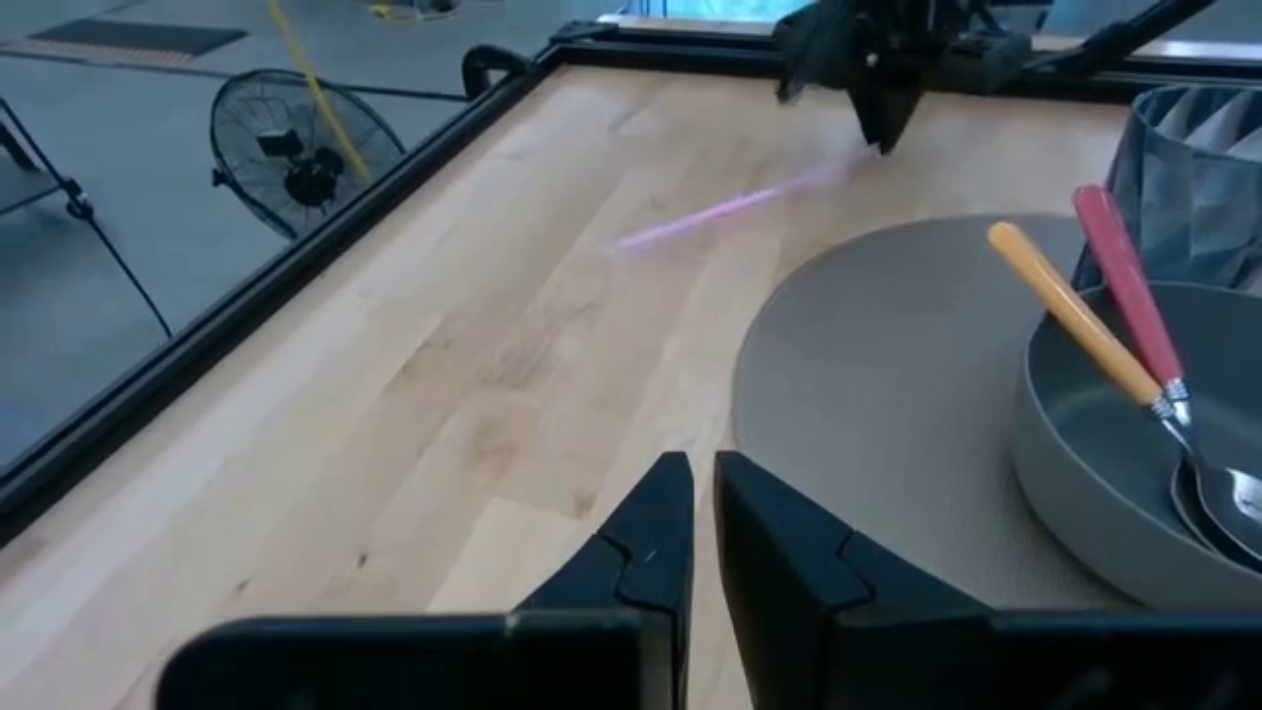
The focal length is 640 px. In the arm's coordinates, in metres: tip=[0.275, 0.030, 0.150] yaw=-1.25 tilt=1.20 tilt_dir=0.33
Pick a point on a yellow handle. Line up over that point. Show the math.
Yellow handle: pixel (1010, 239)
Going straight down, the gripper lands: below the picture
Error right in the picture ≈ 0.154 m
Error up in the picture ≈ 0.178 m
Picture right, in the arm's axes = (cos(yaw), sin(yaw)) = (cos(-1.25), sin(-1.25)) = (0.315, -0.949)
Picture up, in the arm's axes = (-sin(yaw), cos(yaw)) = (0.949, 0.315)
Move = error right * picture right + error up * picture up = 0.154 * (0.315, -0.949) + 0.178 * (0.949, 0.315) = (0.217, -0.090) m
Target = tip + move = (0.275, 0.030) + (0.217, -0.090) = (0.492, -0.060) m
Distance to move = sqrt(0.217^2 + (-0.090)^2) = 0.235 m
Lined up before the move (within 0.02 m)? 0.235 >= 0.02, so no
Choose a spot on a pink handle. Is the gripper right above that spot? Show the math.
Pink handle: pixel (1093, 200)
Going straight down, the gripper lands: below the picture
Error right in the picture ≈ 0.200 m
Error up in the picture ≈ 0.201 m
Picture right, in the arm's axes = (cos(yaw), sin(yaw)) = (cos(-1.25), sin(-1.25)) = (0.315, -0.949)
Picture up, in the arm's axes = (-sin(yaw), cos(yaw)) = (0.949, 0.315)
Move = error right * picture right + error up * picture up = 0.200 * (0.315, -0.949) + 0.201 * (0.949, 0.315) = (0.254, -0.126) m
Target = tip + move = (0.275, 0.030) + (0.254, -0.126) = (0.529, -0.096) m
Distance to move = sqrt(0.254^2 + (-0.126)^2) = 0.284 m
Lined up (within 0.02 m)? 0.284 >= 0.02, so no
